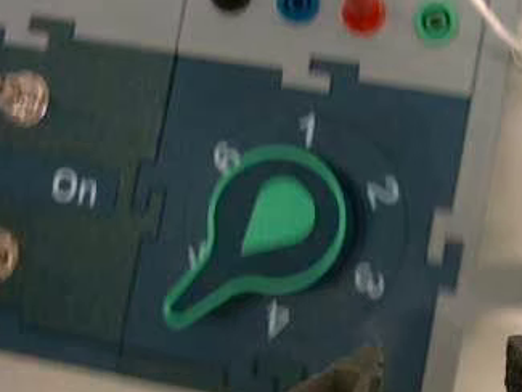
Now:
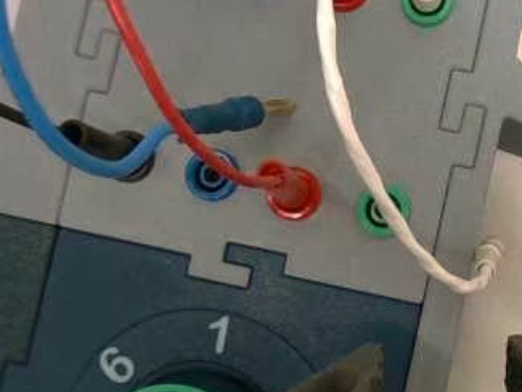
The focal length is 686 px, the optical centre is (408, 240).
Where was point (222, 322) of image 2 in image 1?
[309, 123]
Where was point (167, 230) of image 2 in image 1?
[264, 51]
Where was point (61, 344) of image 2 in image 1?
[183, 146]
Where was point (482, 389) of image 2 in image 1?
out of view
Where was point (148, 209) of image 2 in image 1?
[248, 36]
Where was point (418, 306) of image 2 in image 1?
[466, 102]
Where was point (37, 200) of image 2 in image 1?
[160, 33]
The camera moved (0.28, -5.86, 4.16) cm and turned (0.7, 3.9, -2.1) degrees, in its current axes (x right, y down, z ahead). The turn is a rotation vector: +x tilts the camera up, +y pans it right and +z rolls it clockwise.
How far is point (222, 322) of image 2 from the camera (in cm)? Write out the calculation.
In image 1: (309, 123)
Lens distortion: small
Corrected for the turn = (309, 123) rotated by (-0.7, -3.9, 2.1) degrees = (265, 126)
Parallax in y = 126 - 322 = -196 px
Pixels from centre = 126 - 240 = -114 px
Depth = (focal length × move down - pixels from centre × move ahead) / parallax = (686 × (-5.86) - (-114) × 4.16) / (-196) = (-4019.96 - (-474.24)) / (-196) = -3545.72 / (-196) = 18.1 cm
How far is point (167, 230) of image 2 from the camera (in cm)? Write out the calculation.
In image 1: (264, 51)
Lens distortion: small
Corrected for the turn = (264, 51) rotated by (-0.7, -3.9, 2.1) degrees = (222, 51)
Parallax in y = 51 - 230 = -179 px
Pixels from centre = 51 - 240 = -189 px
Depth = (focal length × move down - pixels from centre × move ahead) / parallax = (686 × (-5.86) - (-189) × 4.16) / (-179) = (-4019.96 - (-786.24)) / (-179) = -3233.72 / (-179) = 18.1 cm
